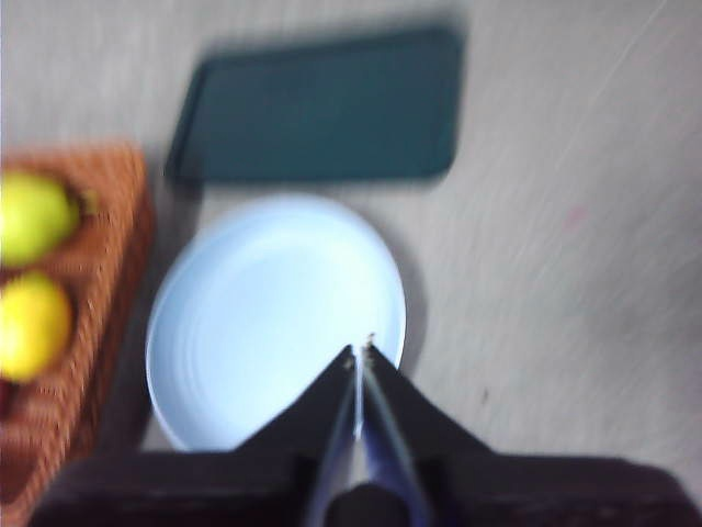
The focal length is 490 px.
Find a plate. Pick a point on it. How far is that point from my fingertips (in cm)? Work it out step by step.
Where the fingertips would meet: pixel (363, 380), depth ≈ 12.3 cm
Plate: pixel (270, 318), depth ≈ 37.4 cm
Ahead = object depth − fingertip depth = 37.4 − 12.3 = 25.1 cm
Right of the fingertips ≈ -6.9 cm
Down from the fingertips ≈ 1.3 cm
Straight-line distance = √(ahead² + right² + down²) = √(25.1² + (-6.9)² + 1.3²) = 26.1 cm
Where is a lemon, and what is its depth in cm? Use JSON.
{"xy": [34, 325], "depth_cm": 38.9}
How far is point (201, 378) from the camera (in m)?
0.365
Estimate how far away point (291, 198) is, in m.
0.403
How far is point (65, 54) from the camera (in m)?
0.572
